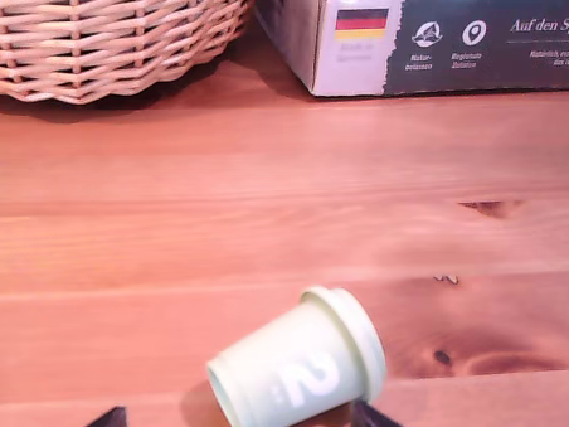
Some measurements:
Can I get the width of the cup at 315,360?
about 0.028 m
Longest side of the cup at 315,360 — how long?
about 0.048 m
depth from camera for the cup at 315,360
about 0.151 m
